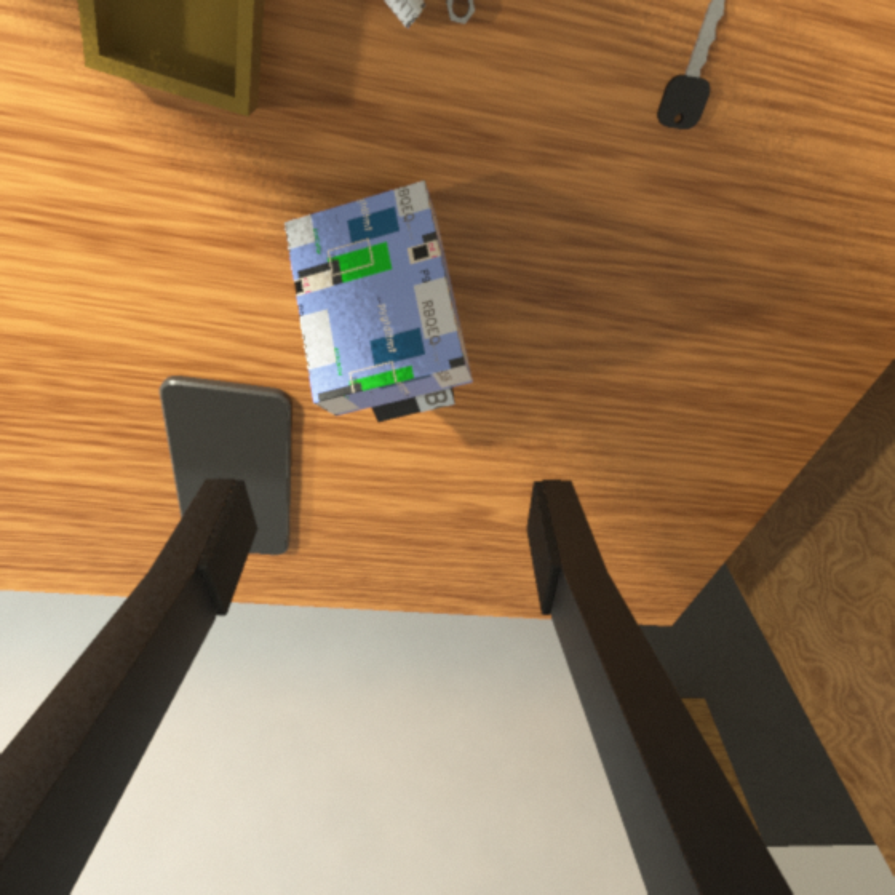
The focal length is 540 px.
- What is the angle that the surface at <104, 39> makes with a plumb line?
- 2°.
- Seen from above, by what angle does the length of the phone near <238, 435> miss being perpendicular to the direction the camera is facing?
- 79°.
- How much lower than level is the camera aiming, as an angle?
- 49°.
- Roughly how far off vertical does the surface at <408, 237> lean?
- 39°.
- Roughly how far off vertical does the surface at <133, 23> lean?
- 90°.
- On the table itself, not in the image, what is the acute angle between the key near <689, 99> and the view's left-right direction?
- 82°.
